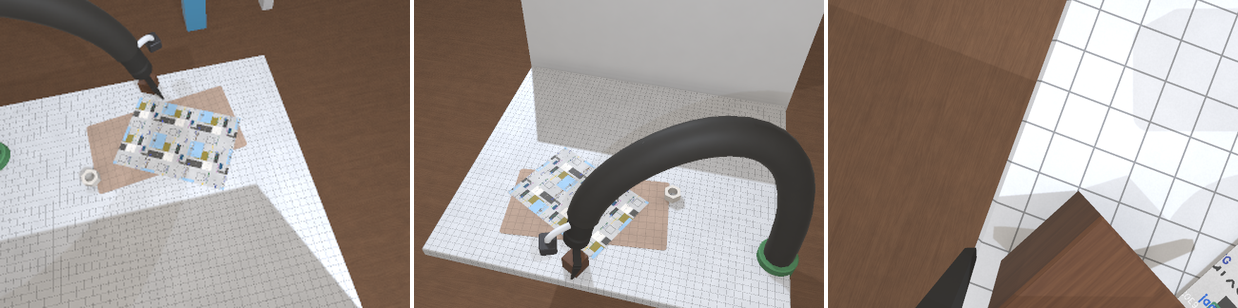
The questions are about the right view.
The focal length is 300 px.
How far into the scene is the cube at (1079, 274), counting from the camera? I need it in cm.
7.9 centimetres

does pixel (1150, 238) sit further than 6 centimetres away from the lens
yes

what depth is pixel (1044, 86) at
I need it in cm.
11.9 centimetres

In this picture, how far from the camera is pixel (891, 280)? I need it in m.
0.962 metres

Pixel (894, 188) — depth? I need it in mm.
951 millimetres

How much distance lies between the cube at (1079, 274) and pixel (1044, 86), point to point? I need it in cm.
7.2 centimetres

